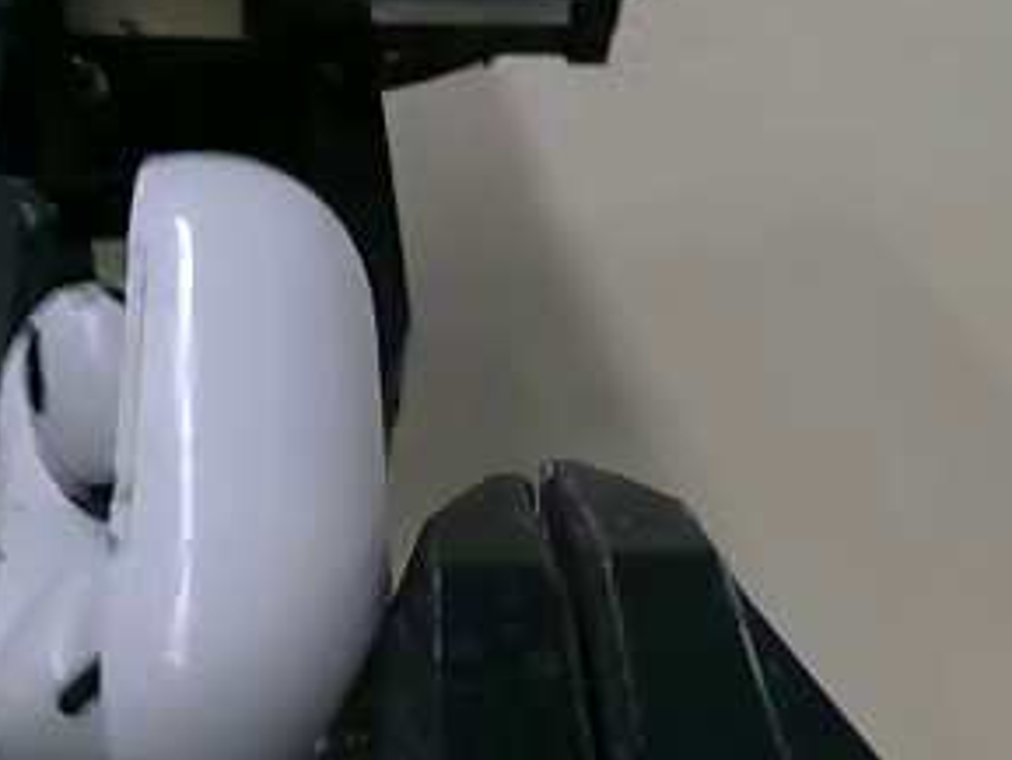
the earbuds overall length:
0.5 inches
